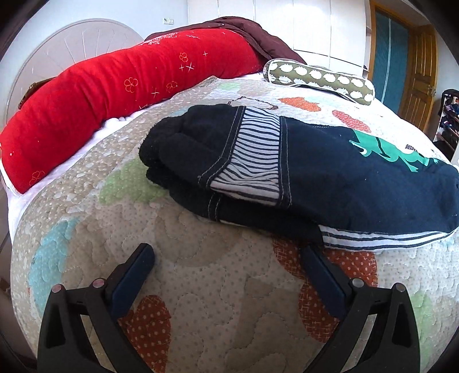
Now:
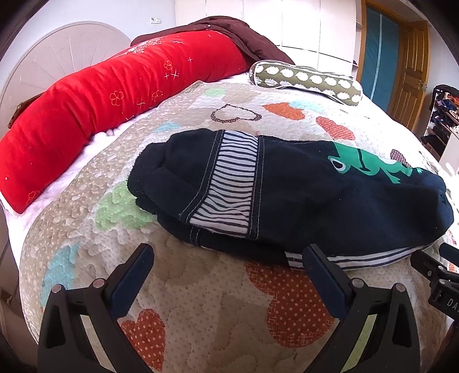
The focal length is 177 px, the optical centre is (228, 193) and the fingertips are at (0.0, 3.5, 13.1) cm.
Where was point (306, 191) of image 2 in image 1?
[334, 167]
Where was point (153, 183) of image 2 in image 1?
[169, 148]
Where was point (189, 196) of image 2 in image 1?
[210, 160]
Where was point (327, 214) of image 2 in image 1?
[356, 191]
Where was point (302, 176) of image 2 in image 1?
[327, 153]
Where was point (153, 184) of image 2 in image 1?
[169, 149]
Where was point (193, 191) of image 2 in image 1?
[215, 156]
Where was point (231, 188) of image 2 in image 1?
[254, 159]
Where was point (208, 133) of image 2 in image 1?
[229, 108]
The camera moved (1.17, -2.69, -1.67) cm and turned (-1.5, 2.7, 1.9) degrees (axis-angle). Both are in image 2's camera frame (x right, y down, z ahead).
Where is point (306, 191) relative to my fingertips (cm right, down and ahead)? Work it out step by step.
In image 1: (334, 167)
Lens distortion: too large to triangulate
Depth ≈ 15.1 cm
Right of the camera ≈ 7.2 cm
Down from the camera ≈ -0.2 cm
Offset = (right, down, depth) - fingertips = (7.2, -0.2, 15.1) - (0.0, 3.5, 13.1) = (7.2, -3.7, 2.0) cm
Would the fingertips close on that exact spot? no
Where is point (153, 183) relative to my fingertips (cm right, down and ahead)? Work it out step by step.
In image 1: (169, 148)
Lens distortion: small
Corrected for the turn = (169, 148) rotated by (1.5, -2.7, -1.9) degrees = (158, 144)
Disparity in y = 144 - 183 = -39 px
Pixels from centre = 144 - 193 = -49 px
Depth = (focal length · move down - pixels from centre · move ahead) / disparity = (177 · (-2.69) - (-49) · (-1.67)) / (-39) = (-476.13 - 81.83) / (-39) = -557.96 / (-39) = 14.3 cm
Right of the camera ≈ -6.4 cm
Down from the camera ≈ -0.8 cm
Offset = (right, down, depth) - fingertips = (-6.4, -0.8, 14.3) - (0.0, 3.5, 13.1) = (-6.4, -4.3, 1.2) cm
Would the fingertips close on that exact spot? no
